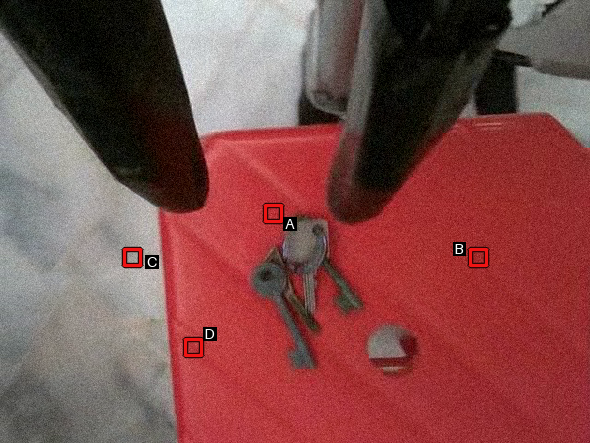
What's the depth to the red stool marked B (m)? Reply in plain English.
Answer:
Around 0.218 metres.
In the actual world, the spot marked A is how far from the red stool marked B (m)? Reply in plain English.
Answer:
Somewhere around 0.122 metres.
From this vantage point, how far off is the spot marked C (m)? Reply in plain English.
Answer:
The camera is 0.651 metres from the spot marked C.
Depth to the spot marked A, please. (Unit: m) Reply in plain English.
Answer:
I'd say 0.213 metres.
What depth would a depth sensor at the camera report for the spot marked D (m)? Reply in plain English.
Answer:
About 0.220 metres from the camera.
